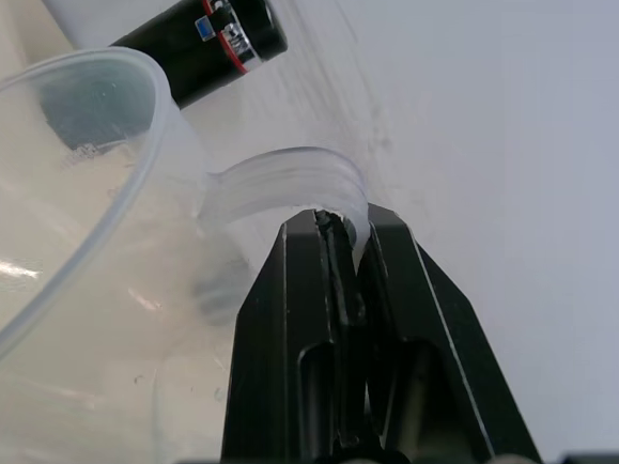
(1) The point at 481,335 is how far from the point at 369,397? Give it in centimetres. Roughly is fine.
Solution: 2 centimeters
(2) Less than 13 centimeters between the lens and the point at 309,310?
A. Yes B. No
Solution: A
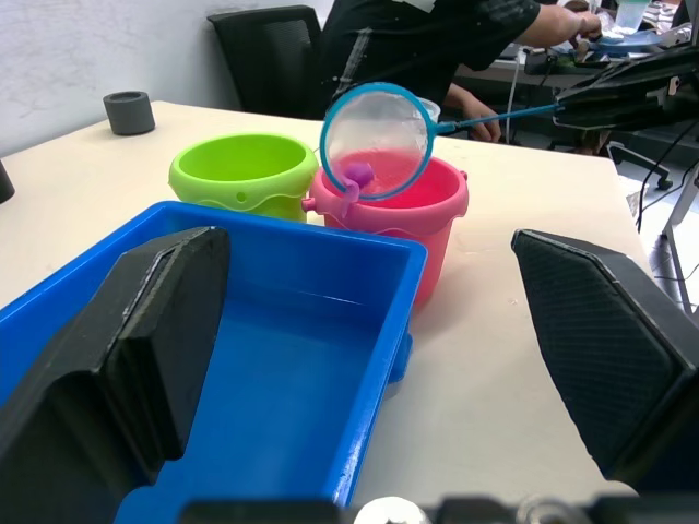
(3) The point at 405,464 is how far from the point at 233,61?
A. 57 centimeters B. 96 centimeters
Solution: B
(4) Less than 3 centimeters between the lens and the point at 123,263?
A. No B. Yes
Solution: A
